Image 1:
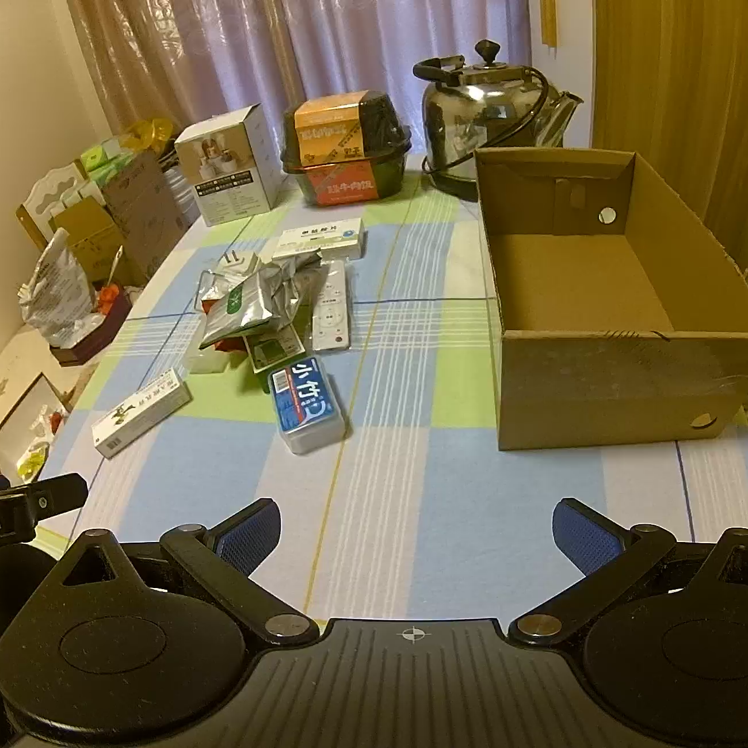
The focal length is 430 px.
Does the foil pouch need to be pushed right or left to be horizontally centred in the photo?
right
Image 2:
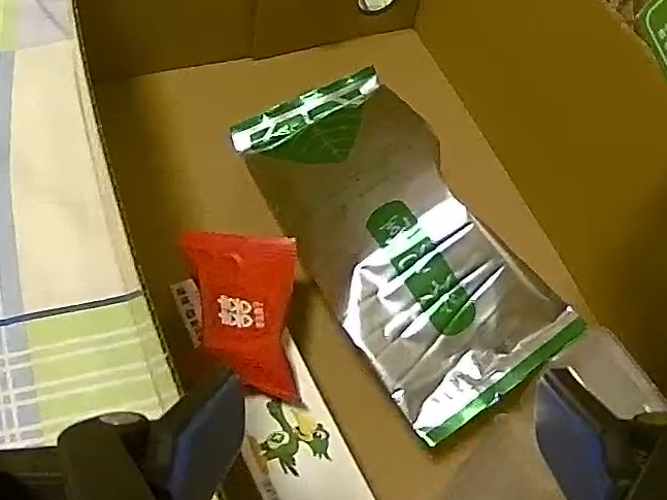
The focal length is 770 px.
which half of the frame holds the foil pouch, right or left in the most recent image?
right
